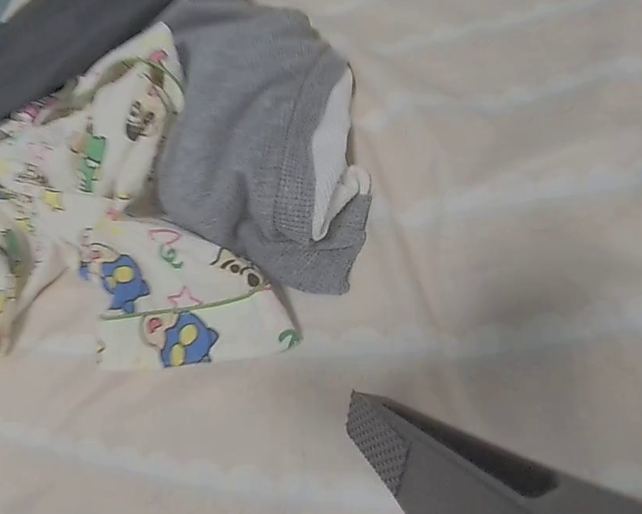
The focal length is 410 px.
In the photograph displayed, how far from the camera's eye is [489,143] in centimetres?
25.6

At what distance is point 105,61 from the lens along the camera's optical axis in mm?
275

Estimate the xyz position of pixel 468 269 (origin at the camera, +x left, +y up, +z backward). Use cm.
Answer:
(-8.1, -0.7, -23.7)

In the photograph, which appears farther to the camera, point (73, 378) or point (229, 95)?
point (73, 378)

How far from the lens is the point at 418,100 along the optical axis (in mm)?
283

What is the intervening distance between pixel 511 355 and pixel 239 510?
0.16m

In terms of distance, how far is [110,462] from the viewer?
22.9 cm

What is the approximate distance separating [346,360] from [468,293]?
7.4cm

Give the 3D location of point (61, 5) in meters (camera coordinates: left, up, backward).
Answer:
(0.254, 0.270, -0.318)

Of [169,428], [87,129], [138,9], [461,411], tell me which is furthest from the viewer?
[138,9]

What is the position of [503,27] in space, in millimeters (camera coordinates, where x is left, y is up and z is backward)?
(-151, 162, -293)

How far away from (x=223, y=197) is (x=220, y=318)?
81 mm

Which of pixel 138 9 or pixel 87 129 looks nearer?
pixel 87 129

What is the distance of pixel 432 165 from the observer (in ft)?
0.86

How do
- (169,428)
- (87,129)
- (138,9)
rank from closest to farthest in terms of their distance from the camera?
1. (169,428)
2. (87,129)
3. (138,9)

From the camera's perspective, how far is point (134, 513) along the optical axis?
213 mm

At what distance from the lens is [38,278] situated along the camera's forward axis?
0.969 ft

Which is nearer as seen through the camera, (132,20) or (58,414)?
(58,414)

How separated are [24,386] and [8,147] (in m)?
0.21

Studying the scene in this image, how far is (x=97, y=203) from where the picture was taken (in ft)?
0.84

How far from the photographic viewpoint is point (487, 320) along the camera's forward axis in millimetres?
224

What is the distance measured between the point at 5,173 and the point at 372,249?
30.8cm

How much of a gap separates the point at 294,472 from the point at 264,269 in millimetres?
119
